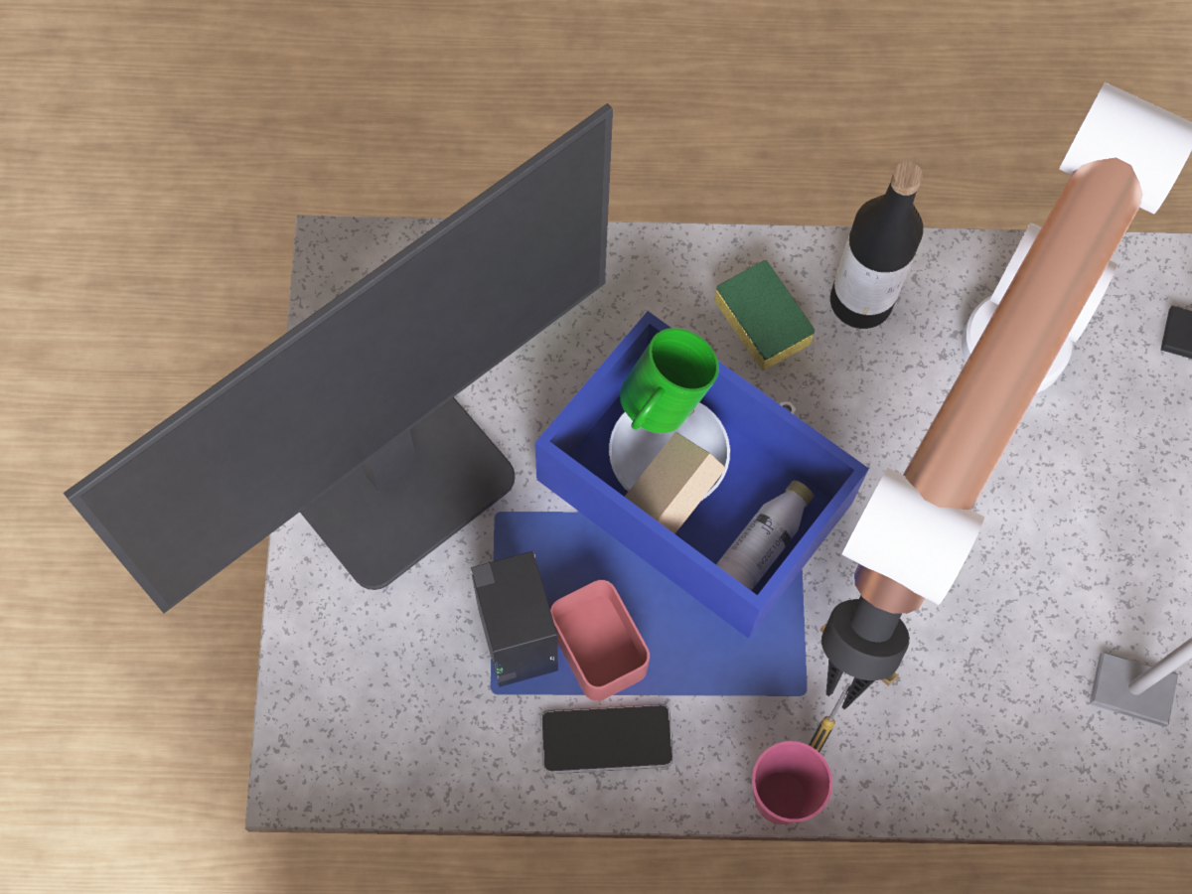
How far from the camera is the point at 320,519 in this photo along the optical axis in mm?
1953

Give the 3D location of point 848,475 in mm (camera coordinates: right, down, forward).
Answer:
(275, 31, 1888)

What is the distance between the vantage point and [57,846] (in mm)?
2472

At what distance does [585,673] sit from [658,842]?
0.673 metres

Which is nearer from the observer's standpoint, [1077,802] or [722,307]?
[1077,802]

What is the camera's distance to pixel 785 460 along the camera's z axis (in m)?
1.977

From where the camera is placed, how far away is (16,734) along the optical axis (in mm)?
2527

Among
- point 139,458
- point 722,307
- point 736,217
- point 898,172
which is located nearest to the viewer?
point 139,458

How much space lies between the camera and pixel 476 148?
2878 mm

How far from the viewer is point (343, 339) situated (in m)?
1.558

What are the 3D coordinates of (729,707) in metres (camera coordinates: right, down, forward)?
(0.146, 0.285, 1.896)

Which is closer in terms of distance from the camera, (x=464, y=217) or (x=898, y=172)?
(x=464, y=217)

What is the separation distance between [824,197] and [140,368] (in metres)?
1.136

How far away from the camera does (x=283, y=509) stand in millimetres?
1776

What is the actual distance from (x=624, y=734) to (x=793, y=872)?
71.4 centimetres

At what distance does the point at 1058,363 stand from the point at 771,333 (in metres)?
0.333

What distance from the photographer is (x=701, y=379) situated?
1887 millimetres
